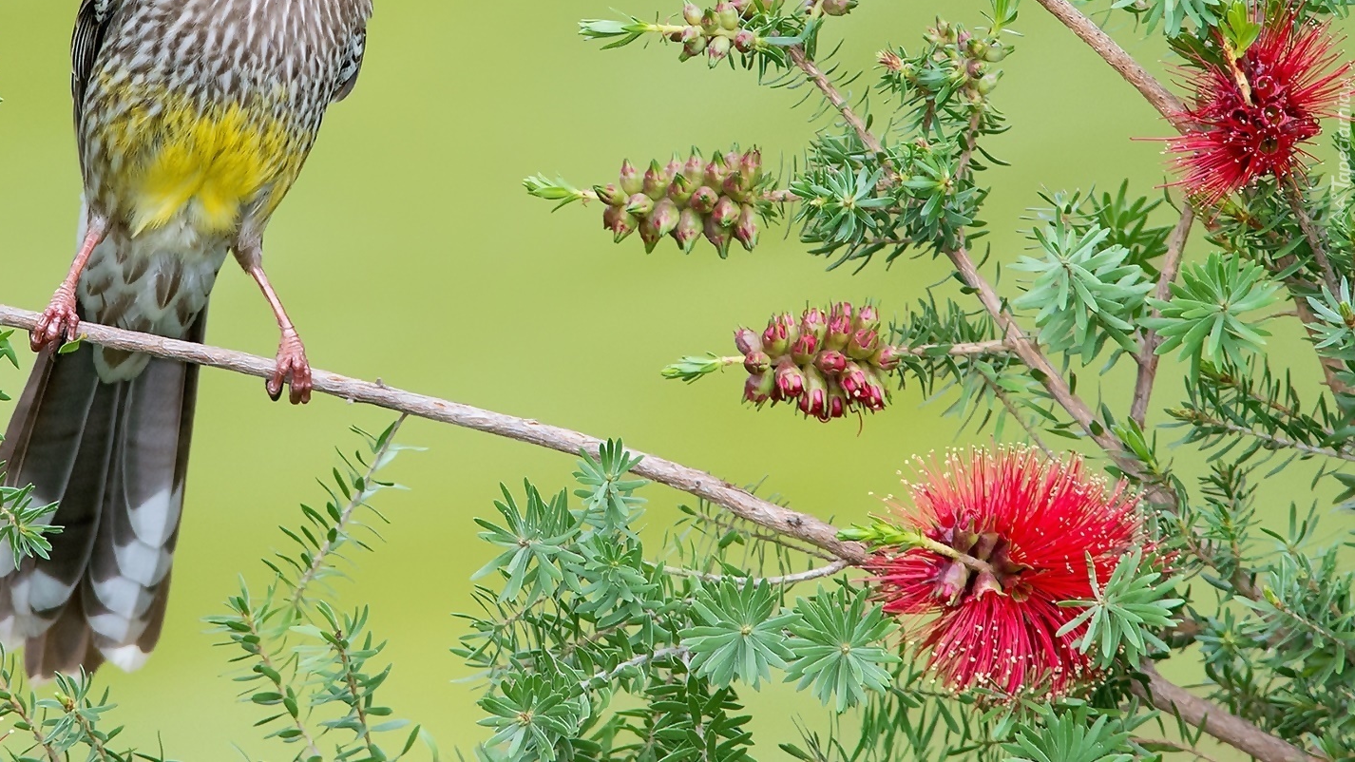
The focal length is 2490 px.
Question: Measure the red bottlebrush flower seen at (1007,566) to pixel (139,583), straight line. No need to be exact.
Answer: 16 in.

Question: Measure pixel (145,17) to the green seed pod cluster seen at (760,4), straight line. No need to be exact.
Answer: 12 in.

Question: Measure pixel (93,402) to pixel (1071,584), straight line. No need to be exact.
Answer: 17 in.

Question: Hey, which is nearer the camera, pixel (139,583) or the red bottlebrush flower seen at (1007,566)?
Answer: The red bottlebrush flower seen at (1007,566).

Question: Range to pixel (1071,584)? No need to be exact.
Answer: 23 in.

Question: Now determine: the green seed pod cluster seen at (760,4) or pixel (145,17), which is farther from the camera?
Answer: Pixel (145,17).

